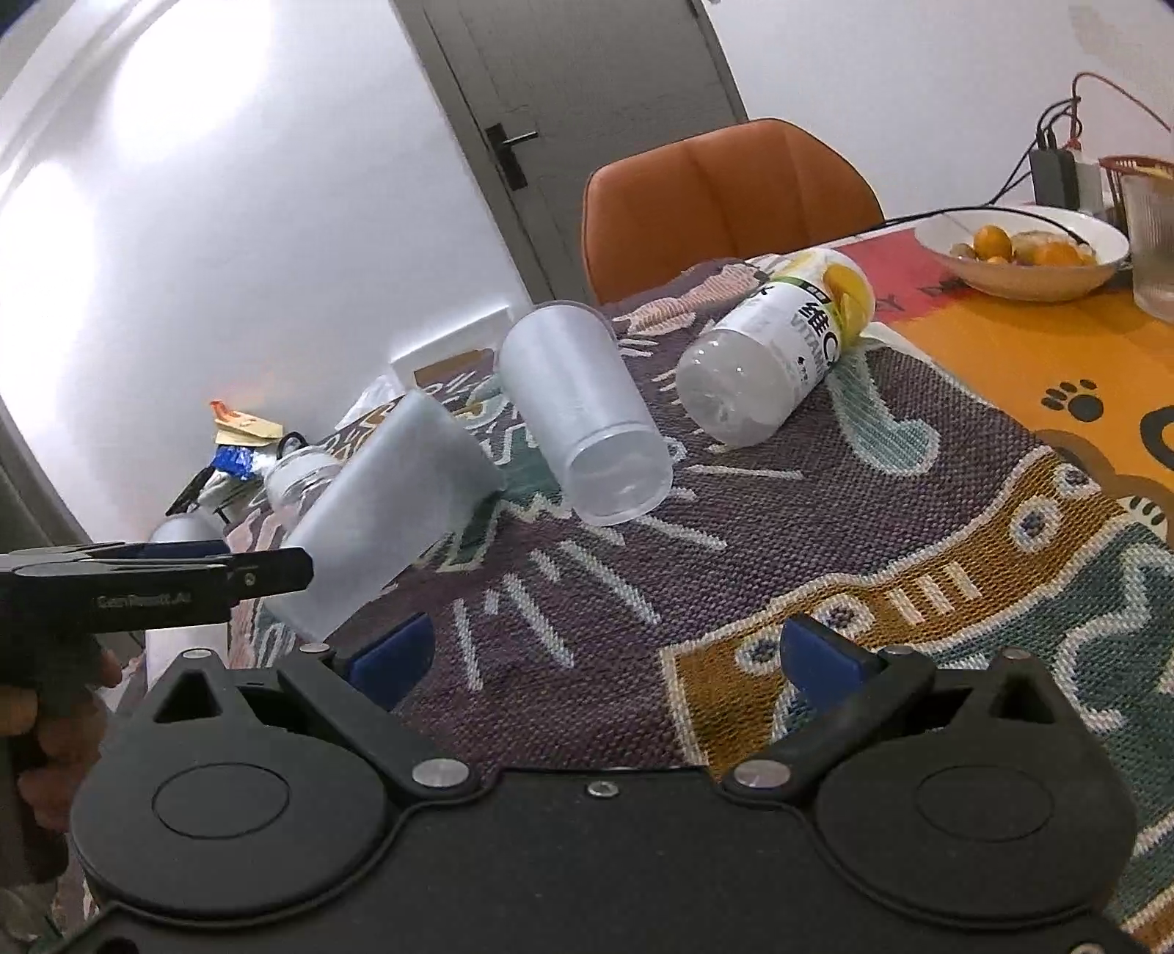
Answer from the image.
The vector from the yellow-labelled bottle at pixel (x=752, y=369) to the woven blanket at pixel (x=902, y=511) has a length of 9.7 cm.
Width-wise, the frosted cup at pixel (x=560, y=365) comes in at 5.8 cm.
